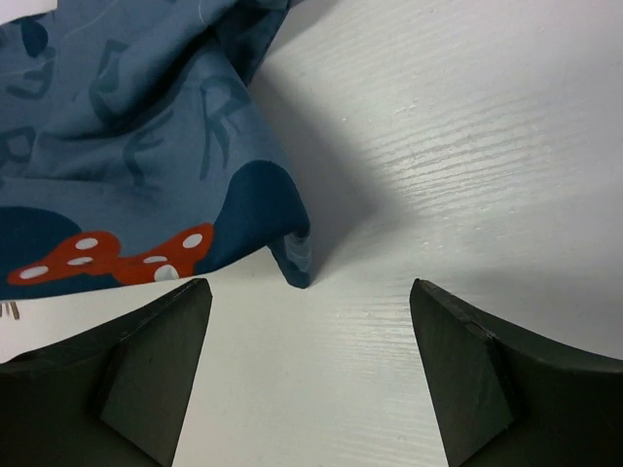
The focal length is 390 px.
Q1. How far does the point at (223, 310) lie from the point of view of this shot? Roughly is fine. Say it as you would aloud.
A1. twenty-seven centimetres

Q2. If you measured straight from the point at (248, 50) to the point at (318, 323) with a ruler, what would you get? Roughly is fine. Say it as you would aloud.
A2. sixteen centimetres

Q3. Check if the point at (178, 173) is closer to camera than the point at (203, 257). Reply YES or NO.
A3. NO

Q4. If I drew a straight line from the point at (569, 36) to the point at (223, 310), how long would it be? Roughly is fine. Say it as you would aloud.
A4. twenty-four centimetres

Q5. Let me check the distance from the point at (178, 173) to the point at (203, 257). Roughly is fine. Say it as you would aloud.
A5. ten centimetres

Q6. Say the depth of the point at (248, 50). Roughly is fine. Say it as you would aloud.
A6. twenty-two centimetres

